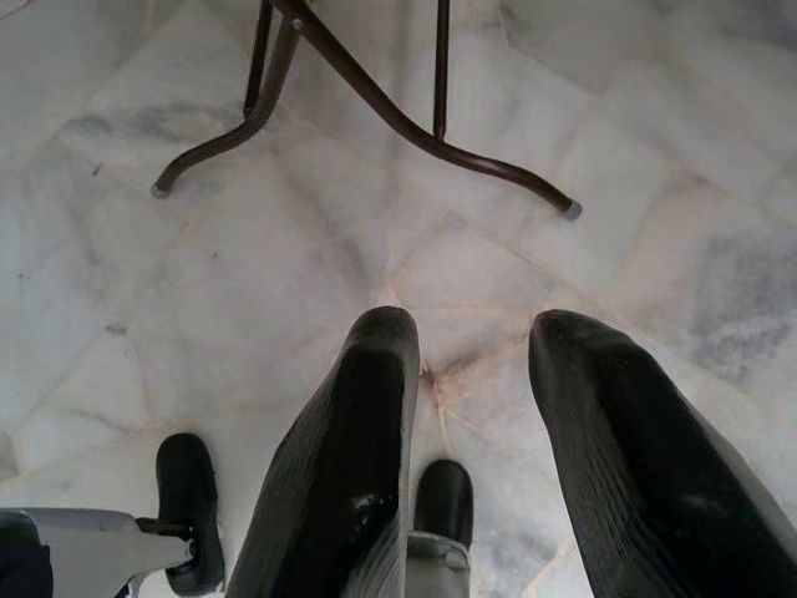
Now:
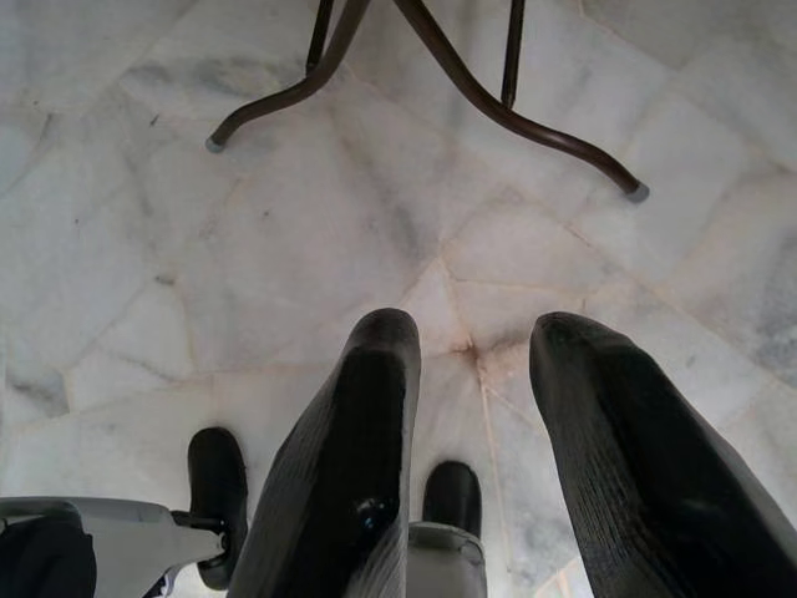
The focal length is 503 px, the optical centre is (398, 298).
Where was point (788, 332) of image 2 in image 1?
[720, 331]
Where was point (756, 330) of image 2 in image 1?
[691, 332]
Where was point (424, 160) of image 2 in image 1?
[367, 192]
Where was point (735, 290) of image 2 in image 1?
[669, 296]
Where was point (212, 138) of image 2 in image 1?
[157, 185]
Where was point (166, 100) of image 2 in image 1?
[108, 149]
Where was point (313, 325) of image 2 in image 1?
[269, 363]
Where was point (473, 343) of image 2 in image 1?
[428, 367]
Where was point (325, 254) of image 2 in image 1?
[277, 291]
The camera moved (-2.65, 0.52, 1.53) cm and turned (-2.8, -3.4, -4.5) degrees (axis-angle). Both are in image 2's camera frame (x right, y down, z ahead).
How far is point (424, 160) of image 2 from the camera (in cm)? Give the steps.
Match in image 1: (367, 192)
Lens distortion: small
Without the rotation = (367, 192) rotated by (2.8, 3.4, 4.5) degrees = (406, 165)
Parallax in x = 406 − 424 = -18 px
Pixels from centre = 406 − 398 = 8 px
Depth = (focal length × move right − pixels from centre × move ahead) / parallax = (503 × (-2.65) − 8 × 1.53) / (-18) = (-1332.95 − 12.24) / (-18) = -1345.19 / (-18) = 74.7 cm
